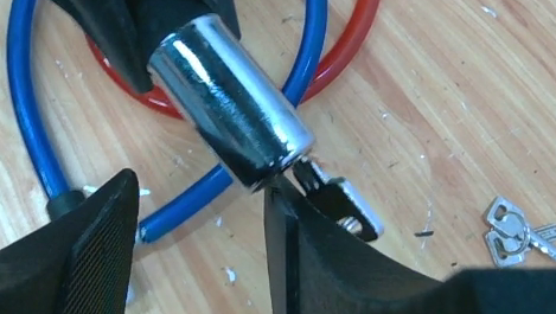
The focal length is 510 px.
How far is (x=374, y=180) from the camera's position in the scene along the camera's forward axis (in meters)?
0.277

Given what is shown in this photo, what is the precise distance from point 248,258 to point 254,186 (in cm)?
15.0

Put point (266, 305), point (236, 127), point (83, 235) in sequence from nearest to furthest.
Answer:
point (83, 235) → point (236, 127) → point (266, 305)

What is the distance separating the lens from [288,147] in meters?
0.113

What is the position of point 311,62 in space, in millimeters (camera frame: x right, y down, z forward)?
(17, -50, 267)

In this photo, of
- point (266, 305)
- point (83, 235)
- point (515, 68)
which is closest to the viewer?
point (83, 235)

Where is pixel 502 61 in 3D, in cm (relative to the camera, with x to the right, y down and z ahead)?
(12.9, -5.6, 30.7)

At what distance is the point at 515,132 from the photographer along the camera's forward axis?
0.968ft

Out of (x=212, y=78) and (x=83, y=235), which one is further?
(x=212, y=78)

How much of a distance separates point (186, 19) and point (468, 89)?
225 mm

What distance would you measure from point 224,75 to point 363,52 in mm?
198

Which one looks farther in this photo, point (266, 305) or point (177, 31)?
point (266, 305)

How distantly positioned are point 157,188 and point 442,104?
0.538 ft

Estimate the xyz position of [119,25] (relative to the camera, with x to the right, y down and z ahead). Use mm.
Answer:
(-36, -30, 110)

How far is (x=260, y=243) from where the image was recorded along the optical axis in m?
0.260

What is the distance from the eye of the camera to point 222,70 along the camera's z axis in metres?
0.113

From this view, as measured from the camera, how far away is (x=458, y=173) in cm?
28.4

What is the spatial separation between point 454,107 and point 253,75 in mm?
207

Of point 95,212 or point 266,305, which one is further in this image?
point 266,305

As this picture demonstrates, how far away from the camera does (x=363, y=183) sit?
0.276 m

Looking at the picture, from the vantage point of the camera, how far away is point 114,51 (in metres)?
0.118

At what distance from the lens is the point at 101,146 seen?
0.861 ft
